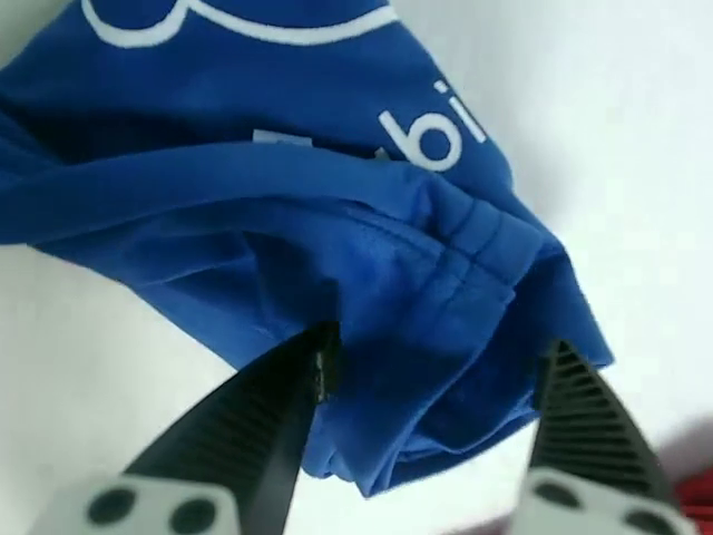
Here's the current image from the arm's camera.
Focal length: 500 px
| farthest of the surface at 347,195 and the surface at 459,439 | the surface at 459,439 |
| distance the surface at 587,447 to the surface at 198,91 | 11 cm |
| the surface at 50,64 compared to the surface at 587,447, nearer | the surface at 587,447 |
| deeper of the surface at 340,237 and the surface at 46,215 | the surface at 340,237 |
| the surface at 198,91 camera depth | 12 cm |
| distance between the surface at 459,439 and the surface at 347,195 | 8 cm |
